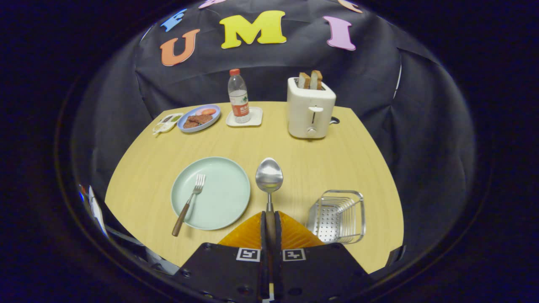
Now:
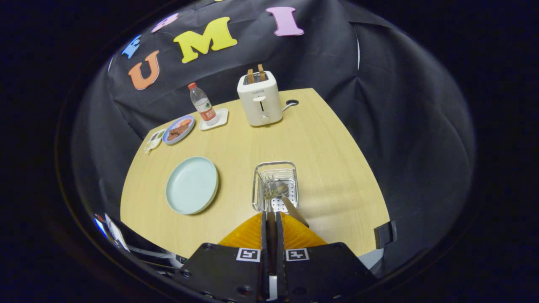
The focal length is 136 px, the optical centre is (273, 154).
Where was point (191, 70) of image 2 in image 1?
[228, 58]
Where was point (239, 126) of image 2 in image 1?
[275, 133]
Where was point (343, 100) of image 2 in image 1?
[370, 126]
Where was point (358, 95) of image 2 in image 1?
[386, 124]
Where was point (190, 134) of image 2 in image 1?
[212, 126]
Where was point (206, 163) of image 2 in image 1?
[235, 169]
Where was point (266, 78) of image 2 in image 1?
[322, 88]
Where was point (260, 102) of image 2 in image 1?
[314, 113]
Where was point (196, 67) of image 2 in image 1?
[234, 56]
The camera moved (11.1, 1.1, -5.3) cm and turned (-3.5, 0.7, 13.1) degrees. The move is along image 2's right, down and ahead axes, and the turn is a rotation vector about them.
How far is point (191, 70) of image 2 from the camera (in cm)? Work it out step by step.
In image 1: (228, 58)
Lens distortion: too large to triangulate
Depth ≈ 53.5 cm
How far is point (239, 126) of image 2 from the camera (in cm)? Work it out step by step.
In image 1: (275, 133)
Lens distortion: small
Without the rotation = (275, 133) rotated by (3.5, -0.7, -13.1) degrees = (268, 125)
Parallax in x = 268 - 239 = 29 px
Pixels from centre = 268 - 273 = -5 px
Depth = (focal length · move right - pixels from centre · move ahead) / parallax = (136 · 11.1 - (-5) · (-5.3)) / 29 = (1509.6 - 26.5) / 29 = 1483.1 / 29 = 51.1 cm
